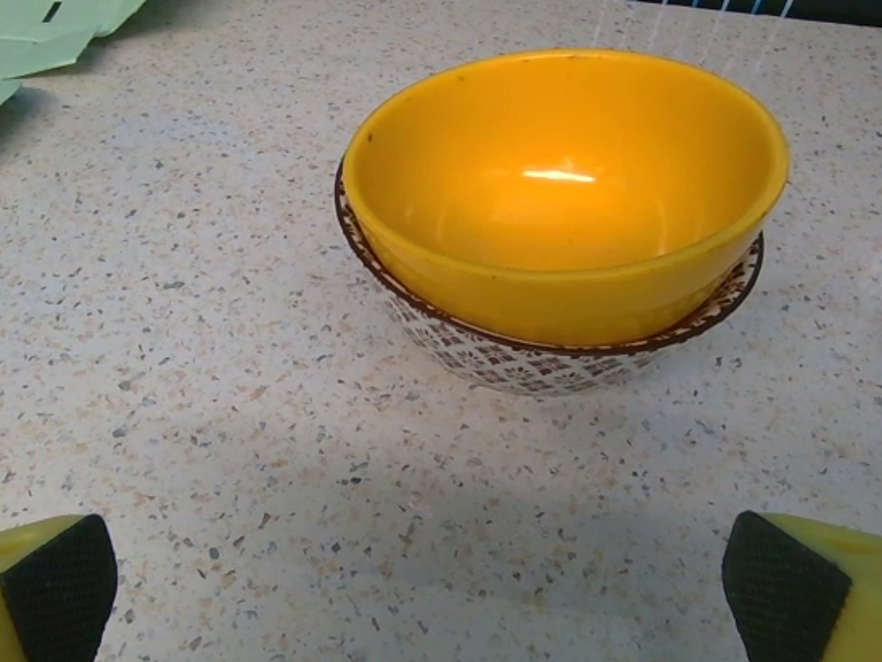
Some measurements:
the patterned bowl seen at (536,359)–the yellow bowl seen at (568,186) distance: 8.0 centimetres
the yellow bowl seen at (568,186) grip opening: 9.9 centimetres
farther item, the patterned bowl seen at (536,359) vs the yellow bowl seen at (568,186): the yellow bowl
